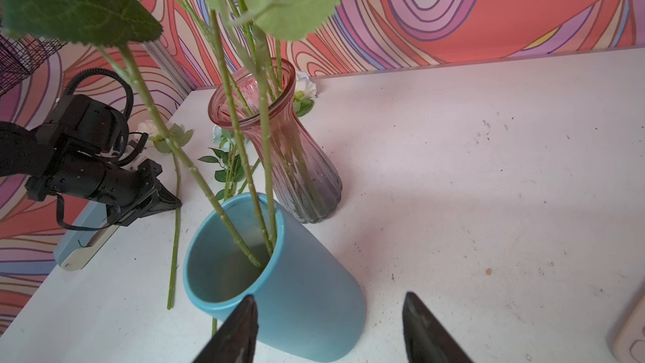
- how far do the fingers have to go forward to get to the blue vase
No need to be exact.
- 0.06m
- State whether the blue vase appears left or right of the gripper.
- left
